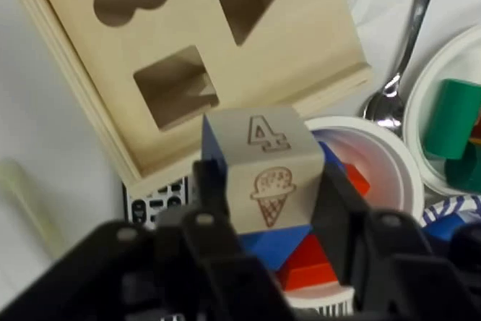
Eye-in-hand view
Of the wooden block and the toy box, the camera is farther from the toy box.
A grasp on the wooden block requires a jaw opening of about 30 mm.
